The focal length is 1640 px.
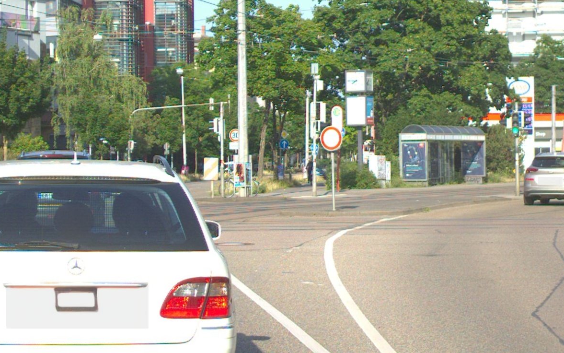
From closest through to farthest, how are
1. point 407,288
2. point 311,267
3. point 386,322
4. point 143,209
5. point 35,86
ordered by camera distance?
1. point 143,209
2. point 386,322
3. point 407,288
4. point 311,267
5. point 35,86

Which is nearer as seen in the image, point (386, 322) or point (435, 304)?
point (386, 322)

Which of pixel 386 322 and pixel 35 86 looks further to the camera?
pixel 35 86

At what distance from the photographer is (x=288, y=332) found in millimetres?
14161

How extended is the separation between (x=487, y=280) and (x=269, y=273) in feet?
9.07

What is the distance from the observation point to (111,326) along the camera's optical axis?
809 centimetres

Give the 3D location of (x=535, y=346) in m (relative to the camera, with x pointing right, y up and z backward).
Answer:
(2.08, -1.38, -13.46)

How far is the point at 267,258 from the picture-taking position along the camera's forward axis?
2370 cm

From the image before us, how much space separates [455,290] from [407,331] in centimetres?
445

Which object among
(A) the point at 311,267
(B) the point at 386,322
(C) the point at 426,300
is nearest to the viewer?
(B) the point at 386,322

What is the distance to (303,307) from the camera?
1632 centimetres

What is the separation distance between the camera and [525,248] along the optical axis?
26.2 m

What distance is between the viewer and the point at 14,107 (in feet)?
259

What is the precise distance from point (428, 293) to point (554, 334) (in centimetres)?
375

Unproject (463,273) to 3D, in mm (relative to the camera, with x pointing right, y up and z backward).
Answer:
(2307, -1230, -20929)

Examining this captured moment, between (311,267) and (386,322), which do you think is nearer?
(386,322)

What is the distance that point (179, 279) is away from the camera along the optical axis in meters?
8.02

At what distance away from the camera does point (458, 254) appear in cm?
2491

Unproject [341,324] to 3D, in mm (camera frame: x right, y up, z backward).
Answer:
(535, -1330, -14839)

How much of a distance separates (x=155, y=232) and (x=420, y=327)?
6970 millimetres

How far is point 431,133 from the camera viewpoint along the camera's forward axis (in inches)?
3097

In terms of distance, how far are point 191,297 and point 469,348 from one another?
5.48m

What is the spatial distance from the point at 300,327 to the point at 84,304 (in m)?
6.64
